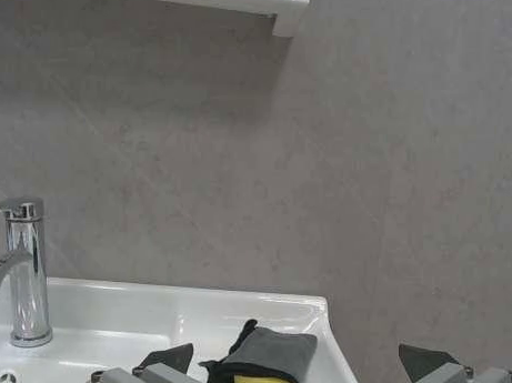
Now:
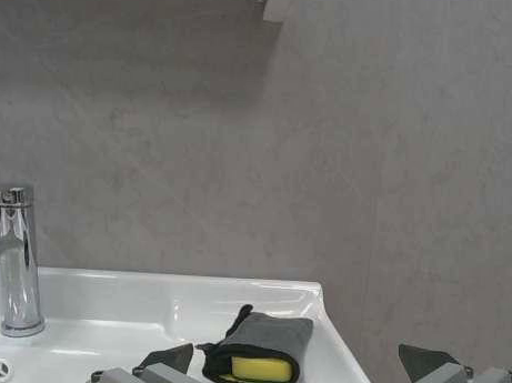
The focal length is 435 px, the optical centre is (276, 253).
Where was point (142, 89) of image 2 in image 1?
[151, 104]
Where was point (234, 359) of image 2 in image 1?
[236, 377]
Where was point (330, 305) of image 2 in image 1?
[334, 321]
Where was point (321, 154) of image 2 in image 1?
[329, 170]
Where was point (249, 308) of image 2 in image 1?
[253, 323]
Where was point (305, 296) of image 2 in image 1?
[310, 312]
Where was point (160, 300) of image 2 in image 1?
[166, 312]
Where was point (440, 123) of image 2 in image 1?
[449, 139]
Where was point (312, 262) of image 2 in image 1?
[318, 276]
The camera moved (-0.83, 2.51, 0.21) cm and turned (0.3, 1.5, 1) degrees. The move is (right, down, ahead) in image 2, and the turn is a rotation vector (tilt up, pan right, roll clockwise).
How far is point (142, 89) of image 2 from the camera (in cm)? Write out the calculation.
Same point in image 1: (151, 104)
Lens distortion: small
Corrected for the turn = (151, 104) rotated by (-0.3, -1.5, -1) degrees = (136, 108)
Shift in y = 108 − 89 = 19 px
Pixels from centre = 108 − 253 = -145 px
Depth = (focal length × move down − pixels from centre × move ahead) / shift = (435 × 2.51 − (-145) × 0.21) / 19 = (1091.85 − (-30.45)) / 19 = 1122.3 / 19 = 59.1 cm
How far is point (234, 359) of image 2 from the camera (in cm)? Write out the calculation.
Same point in image 1: (236, 377)
Lens distortion: small
Corrected for the turn = (236, 377) rotated by (-0.3, -1.5, -1) degrees = (227, 381)
Shift in y = 381 − 359 = 22 px
Pixels from centre = 381 − 253 = 128 px
Depth = (focal length × move down − pixels from centre × move ahead) / shift = (435 × 2.51 − 128 × 0.21) / 22 = (1091.85 − 26.88) / 22 = 1064.97 / 22 = 48.4 cm
